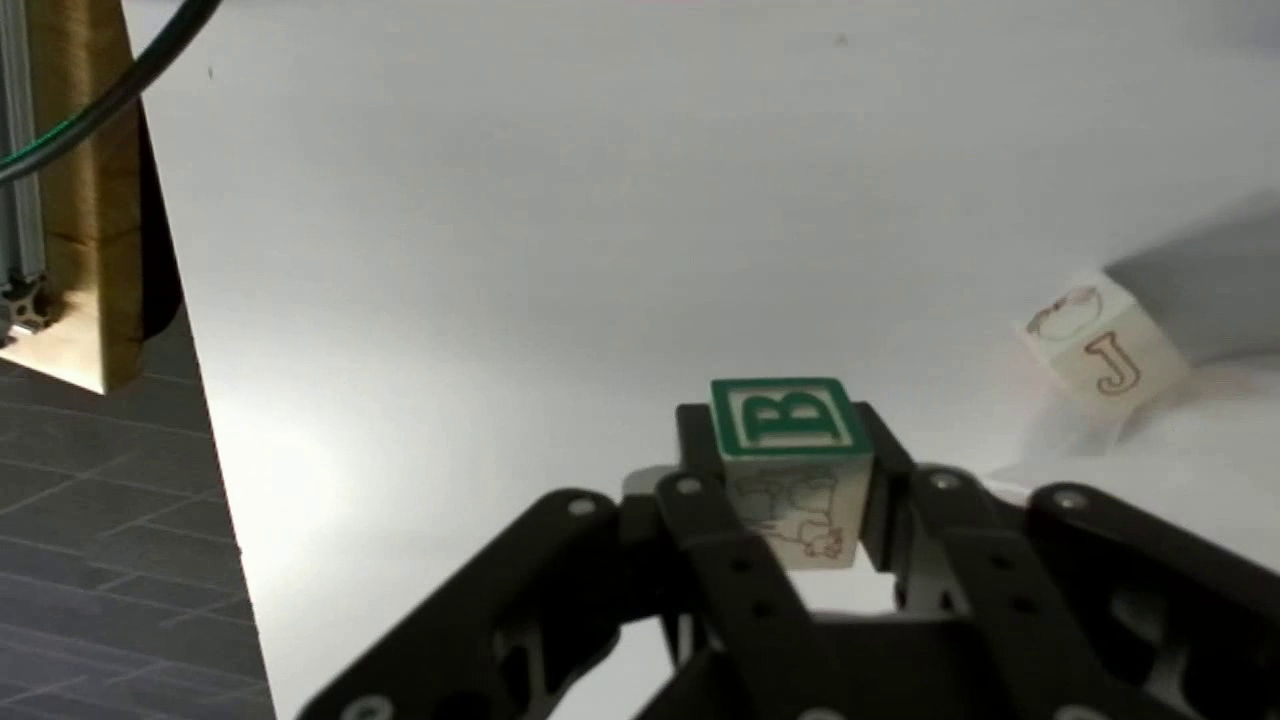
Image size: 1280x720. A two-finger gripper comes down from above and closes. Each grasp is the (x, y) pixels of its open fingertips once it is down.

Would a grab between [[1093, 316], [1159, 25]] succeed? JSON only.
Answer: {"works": false, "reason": "finger_hits_object"}

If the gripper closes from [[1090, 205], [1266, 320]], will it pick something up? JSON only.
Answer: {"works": false, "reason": "slips"}

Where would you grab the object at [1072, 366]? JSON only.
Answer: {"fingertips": [[1008, 279], [1157, 400]]}

